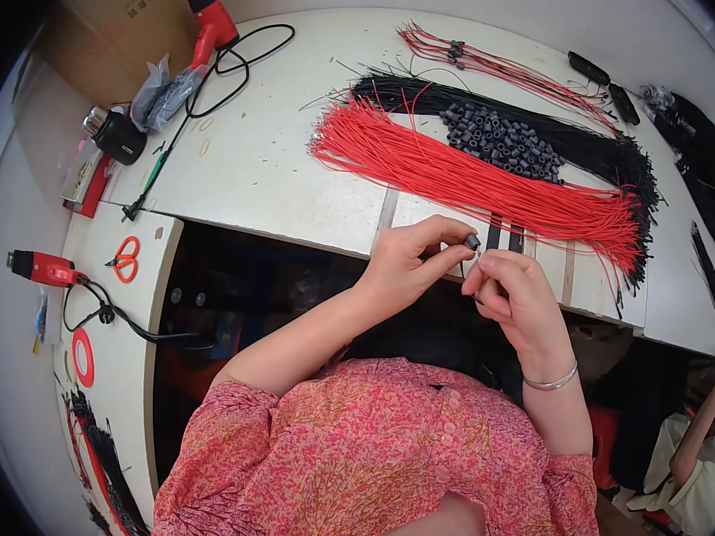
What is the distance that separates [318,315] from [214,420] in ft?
0.531

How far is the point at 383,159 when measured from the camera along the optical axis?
0.318m

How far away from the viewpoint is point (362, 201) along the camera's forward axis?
12.76 inches

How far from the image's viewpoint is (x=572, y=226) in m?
0.265

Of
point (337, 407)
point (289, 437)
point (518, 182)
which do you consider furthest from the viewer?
point (518, 182)

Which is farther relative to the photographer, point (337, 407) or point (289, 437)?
point (337, 407)

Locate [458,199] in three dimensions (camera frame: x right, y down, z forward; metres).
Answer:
(0.118, -0.083, 0.303)

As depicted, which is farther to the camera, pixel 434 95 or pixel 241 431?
pixel 434 95

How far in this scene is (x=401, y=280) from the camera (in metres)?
0.240

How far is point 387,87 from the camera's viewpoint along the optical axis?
1.083 ft

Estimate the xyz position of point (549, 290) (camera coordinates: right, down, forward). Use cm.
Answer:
(17.7, 1.9, 20.9)

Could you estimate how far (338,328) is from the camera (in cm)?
28.0

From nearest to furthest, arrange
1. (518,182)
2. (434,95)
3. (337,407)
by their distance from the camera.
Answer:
(337,407) < (518,182) < (434,95)

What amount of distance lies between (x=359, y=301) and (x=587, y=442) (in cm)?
35.0

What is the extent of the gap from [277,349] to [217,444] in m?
0.133

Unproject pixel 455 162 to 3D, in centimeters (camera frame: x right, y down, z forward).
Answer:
(11.8, -13.1, 30.4)

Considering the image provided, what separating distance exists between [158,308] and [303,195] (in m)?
0.304

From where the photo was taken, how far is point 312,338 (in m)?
0.285

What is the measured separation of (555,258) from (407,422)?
0.263m

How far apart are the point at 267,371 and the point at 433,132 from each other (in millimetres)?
369

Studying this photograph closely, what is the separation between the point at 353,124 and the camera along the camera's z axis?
1.080ft

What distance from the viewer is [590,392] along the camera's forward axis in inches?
26.35
